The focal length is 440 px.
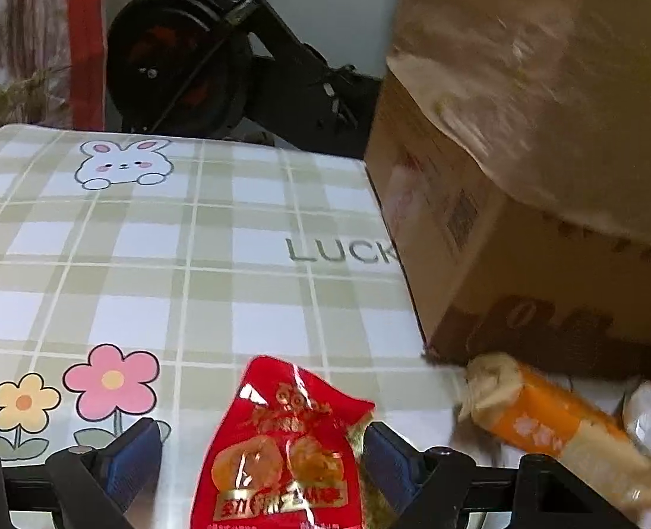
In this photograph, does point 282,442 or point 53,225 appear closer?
point 282,442

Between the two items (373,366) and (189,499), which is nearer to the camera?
(189,499)

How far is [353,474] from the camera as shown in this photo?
0.15m

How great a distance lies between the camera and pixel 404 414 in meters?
0.19

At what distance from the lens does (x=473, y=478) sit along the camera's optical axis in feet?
0.29

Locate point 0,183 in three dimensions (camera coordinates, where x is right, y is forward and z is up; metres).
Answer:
(-0.230, 0.253, 0.067)

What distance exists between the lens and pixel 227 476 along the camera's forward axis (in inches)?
5.56

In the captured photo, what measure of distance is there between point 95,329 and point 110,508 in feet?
0.46

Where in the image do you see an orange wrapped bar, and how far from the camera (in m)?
[561, 434], 0.159 m

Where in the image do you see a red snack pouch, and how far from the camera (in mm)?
(285,458), 149 mm

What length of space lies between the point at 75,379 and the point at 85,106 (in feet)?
2.77

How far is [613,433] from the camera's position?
157mm

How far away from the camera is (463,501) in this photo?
0.08 meters

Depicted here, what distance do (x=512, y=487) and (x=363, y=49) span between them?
124.0 centimetres

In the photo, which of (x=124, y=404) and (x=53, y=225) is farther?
(x=53, y=225)

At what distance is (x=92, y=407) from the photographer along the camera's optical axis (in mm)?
156

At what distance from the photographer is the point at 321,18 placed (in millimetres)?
1121

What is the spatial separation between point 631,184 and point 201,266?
213mm

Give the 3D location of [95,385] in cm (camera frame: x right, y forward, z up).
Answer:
(-9.7, 16.4, -5.0)
